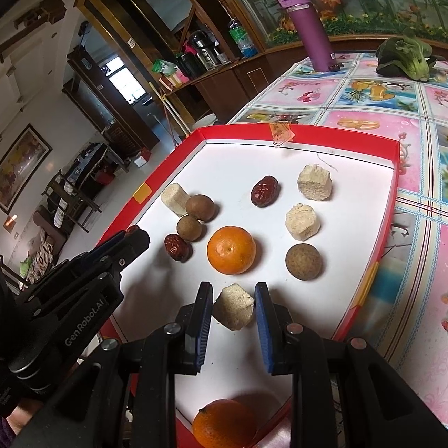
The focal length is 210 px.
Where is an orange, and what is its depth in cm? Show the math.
Location: (231, 247)
Endpoints: (207, 250), (256, 250)
Apparent size = 256 − 207 = 49 px
True size ≈ 3.2 cm
Distance = focal length × true size ÷ apparent size = 210 × 3.2 ÷ 49 = 13.7 cm
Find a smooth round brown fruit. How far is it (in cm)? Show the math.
Location: (303, 260)
Endpoints: (303, 243), (303, 280)
Apparent size = 280 − 243 = 37 px
True size ≈ 2.2 cm
Distance = focal length × true size ÷ apparent size = 210 × 2.2 ÷ 37 = 12.5 cm
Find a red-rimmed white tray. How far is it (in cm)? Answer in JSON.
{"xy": [219, 162], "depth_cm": 24.7}
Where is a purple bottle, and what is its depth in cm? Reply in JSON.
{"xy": [318, 59], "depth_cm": 31.3}
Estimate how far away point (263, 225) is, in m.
0.163
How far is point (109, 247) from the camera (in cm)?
15.5
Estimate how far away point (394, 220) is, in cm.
11.8
